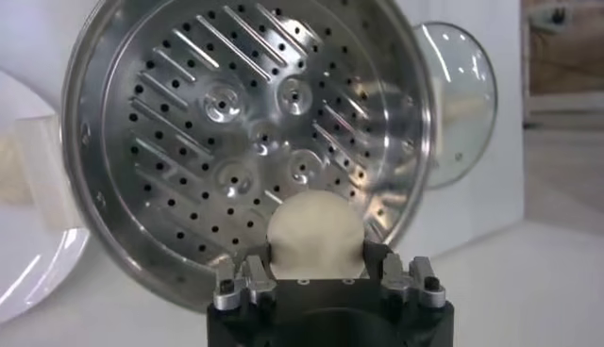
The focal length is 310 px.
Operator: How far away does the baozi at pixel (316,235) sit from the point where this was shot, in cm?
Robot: The baozi at pixel (316,235) sits about 20.9 cm away.
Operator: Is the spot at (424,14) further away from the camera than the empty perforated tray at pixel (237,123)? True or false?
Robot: true
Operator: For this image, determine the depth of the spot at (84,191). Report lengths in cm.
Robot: Its depth is about 20.7 cm.
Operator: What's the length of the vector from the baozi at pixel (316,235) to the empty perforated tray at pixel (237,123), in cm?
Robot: It comes to 14.6 cm.
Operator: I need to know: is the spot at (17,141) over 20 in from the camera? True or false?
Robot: false
